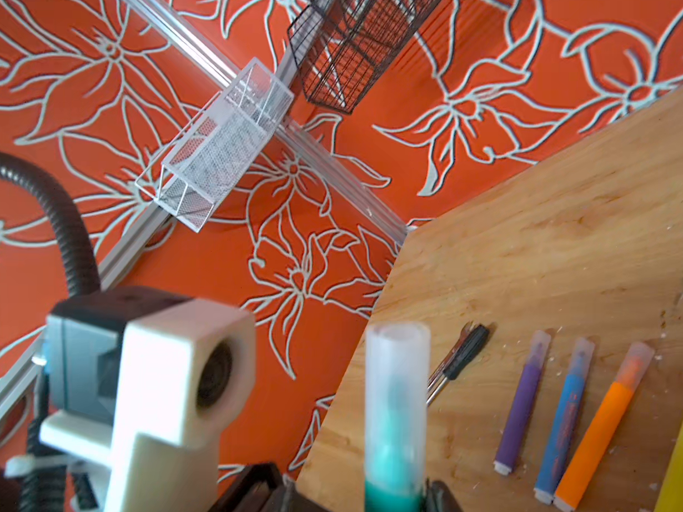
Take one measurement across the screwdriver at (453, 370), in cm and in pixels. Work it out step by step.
Real size ≈ 10.7 cm
Endpoints: (433, 400), (485, 326)
Apparent size = √((485 − 433)² + (400 − 326)²) = 90 px
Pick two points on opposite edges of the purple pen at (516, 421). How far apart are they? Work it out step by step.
Real size ≈ 13.6 cm
Endpoints: (501, 474), (544, 331)
Apparent size = √((544 − 501)² + (474 − 331)²) = 149 px
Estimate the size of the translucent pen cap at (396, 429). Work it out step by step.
Real size ≈ 3.8 cm
Endpoints: (396, 492), (398, 322)
Apparent size = √((398 − 396)² + (492 − 322)²) = 170 px
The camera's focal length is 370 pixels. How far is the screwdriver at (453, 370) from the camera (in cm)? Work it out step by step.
Distance from the camera = focal length × real size ÷ apparent size = 370 × 10.7 ÷ 90 = 44.0 cm
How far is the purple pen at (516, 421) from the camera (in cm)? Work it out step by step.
Distance from the camera = focal length × real size ÷ apparent size = 370 × 13.6 ÷ 149 = 33.8 cm
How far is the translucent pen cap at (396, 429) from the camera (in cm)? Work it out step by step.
Distance from the camera = focal length × real size ÷ apparent size = 370 × 3.8 ÷ 170 = 8.3 cm
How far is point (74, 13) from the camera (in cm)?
64.1
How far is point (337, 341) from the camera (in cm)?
77.8
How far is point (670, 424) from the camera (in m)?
0.26
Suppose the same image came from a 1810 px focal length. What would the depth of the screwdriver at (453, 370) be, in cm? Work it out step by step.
Distance from the camera = focal length × real size ÷ apparent size = 1810 × 10.7 ÷ 90 = 215.2 cm
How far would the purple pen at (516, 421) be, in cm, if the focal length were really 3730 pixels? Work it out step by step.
Distance from the camera = focal length × real size ÷ apparent size = 3730 × 13.6 ÷ 149 = 340.5 cm
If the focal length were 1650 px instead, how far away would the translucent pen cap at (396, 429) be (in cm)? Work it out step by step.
Distance from the camera = focal length × real size ÷ apparent size = 1650 × 3.8 ÷ 170 = 36.9 cm
